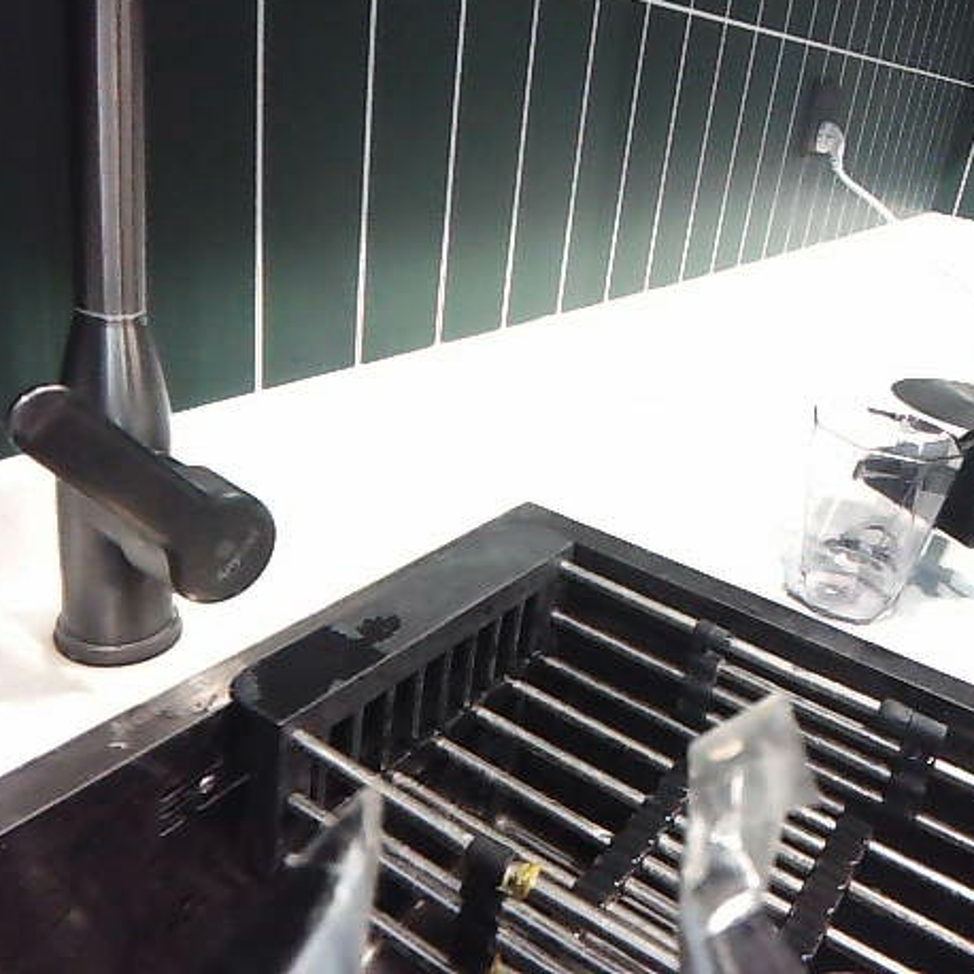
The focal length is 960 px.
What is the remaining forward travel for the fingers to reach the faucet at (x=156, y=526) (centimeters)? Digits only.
20.3
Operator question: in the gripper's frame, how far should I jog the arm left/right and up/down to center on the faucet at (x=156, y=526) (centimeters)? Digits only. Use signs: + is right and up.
-14.4, -9.3
